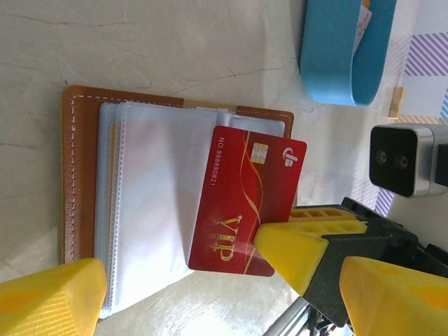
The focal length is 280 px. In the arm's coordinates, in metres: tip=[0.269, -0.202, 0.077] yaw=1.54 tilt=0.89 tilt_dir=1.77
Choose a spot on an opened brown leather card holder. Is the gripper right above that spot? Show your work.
Opened brown leather card holder: pixel (77, 176)
Spot straight below the gripper: (138, 229)
Error right in the image ~ -0.021 m
Error up in the image ~ 0.029 m
Image right, in the arm's axes = (cos(yaw), sin(yaw)) = (cos(1.54), sin(1.54)) = (0.031, 1.000)
Image up, in the arm's axes = (-sin(yaw), cos(yaw)) = (-1.000, 0.031)
Move = error right * image right + error up * image up = -0.021 * (0.031, 1.000) + 0.029 * (-1.000, 0.031) = (-0.030, -0.020) m
New position = tip + move = (0.269, -0.202) + (-0.030, -0.020) = (0.239, -0.222) m
Length of the move = sqrt((-0.030)**2 + (-0.020)**2) = 0.036 m
Lined up (within 0.02 m)? 0.036 >= 0.02, so no
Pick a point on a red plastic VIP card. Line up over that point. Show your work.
Red plastic VIP card: pixel (245, 203)
Spot straight below the gripper: (138, 229)
Error right in the image ~ 0.058 m
Error up in the image ~ -0.002 m
Image right, in the arm's axes = (cos(yaw), sin(yaw)) = (cos(1.54), sin(1.54)) = (0.031, 1.000)
Image up, in the arm's axes = (-sin(yaw), cos(yaw)) = (-1.000, 0.031)
Move = error right * image right + error up * image up = 0.058 * (0.031, 1.000) + (-0.002) * (-1.000, 0.031) = (0.004, 0.058) m
New position = tip + move = (0.269, -0.202) + (0.004, 0.058) = (0.273, -0.144) m
Length of the move = sqrt(0.004**2 + 0.058**2) = 0.058 m
Already lined up (within 0.02 m)? 0.058 >= 0.02, so no
